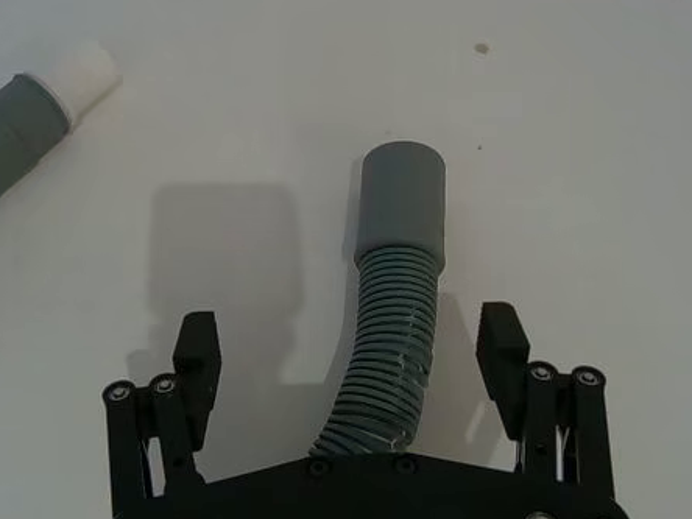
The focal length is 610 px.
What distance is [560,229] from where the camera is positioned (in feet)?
0.748

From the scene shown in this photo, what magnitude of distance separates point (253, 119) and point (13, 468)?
149 millimetres

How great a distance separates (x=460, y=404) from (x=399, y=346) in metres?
0.041

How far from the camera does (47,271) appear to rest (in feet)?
0.677

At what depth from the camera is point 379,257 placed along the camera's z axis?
18.4cm

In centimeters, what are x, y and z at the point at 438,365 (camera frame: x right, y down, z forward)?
(3.0, 3.4, 20.0)

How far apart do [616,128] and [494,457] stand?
0.481 ft

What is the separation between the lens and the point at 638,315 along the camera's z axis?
0.213m

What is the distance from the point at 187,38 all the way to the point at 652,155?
20.1 cm

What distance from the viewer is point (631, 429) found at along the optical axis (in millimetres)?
195

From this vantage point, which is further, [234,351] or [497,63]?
[497,63]

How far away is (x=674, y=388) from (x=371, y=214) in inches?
4.48

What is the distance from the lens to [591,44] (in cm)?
27.5

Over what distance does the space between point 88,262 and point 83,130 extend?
0.060 meters

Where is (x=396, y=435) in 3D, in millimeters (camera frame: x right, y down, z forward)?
(13, 45, 159)

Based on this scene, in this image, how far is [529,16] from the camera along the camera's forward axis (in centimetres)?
28.1

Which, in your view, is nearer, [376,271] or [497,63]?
[376,271]

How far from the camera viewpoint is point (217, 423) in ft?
0.617

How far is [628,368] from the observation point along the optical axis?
0.204 metres

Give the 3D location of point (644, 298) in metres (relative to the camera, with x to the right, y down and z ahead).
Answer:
(0.104, 0.014, 0.216)

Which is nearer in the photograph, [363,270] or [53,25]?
[363,270]
